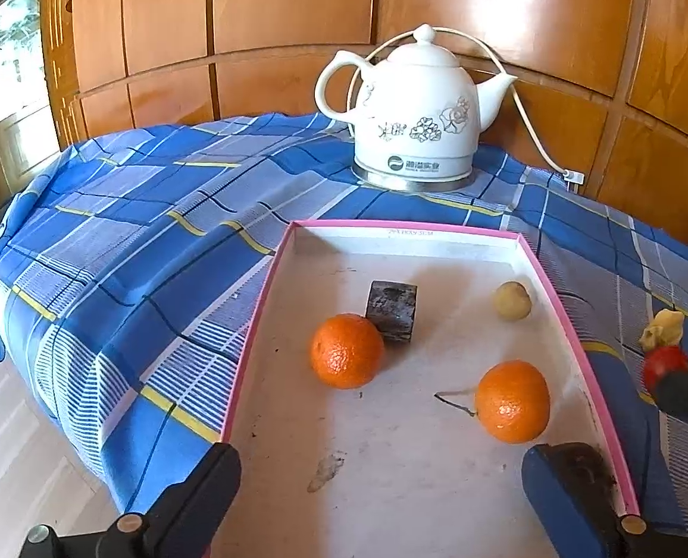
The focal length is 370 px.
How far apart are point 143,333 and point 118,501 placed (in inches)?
4.31

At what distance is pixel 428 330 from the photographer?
22.9 centimetres

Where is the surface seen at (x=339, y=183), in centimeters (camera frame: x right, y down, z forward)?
(-0.7, -11.2, 41.8)

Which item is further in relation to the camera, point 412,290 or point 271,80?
point 271,80

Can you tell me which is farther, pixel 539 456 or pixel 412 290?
pixel 412 290

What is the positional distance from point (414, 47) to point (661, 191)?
1.376ft

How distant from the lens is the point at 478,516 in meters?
0.133

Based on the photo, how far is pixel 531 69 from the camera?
0.425 meters

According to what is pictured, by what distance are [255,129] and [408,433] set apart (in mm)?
634

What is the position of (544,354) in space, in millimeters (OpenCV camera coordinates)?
(130, 46, 208)

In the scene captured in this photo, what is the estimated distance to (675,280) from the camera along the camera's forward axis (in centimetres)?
30.0

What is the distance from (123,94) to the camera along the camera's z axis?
2.773 ft

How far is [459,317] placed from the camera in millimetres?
238

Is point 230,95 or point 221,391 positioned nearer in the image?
point 221,391

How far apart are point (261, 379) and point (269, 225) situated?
0.179 metres

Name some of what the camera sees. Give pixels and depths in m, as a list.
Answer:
- tray (556, 308): 0.207 m

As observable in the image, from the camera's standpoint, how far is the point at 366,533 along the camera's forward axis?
0.131m

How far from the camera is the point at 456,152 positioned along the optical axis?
38.1 centimetres
